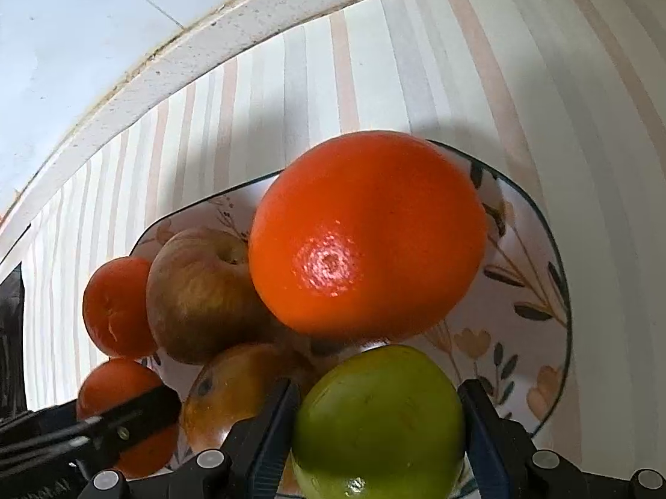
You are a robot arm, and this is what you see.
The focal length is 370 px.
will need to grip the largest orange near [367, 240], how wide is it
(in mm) Roughly 76 millimetres.
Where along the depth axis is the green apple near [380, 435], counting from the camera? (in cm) Depth: 8.5 centimetres.
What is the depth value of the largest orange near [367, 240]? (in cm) Approximately 10.2 centimetres.
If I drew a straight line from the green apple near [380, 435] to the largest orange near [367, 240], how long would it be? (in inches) The distance is about 2.0 inches.
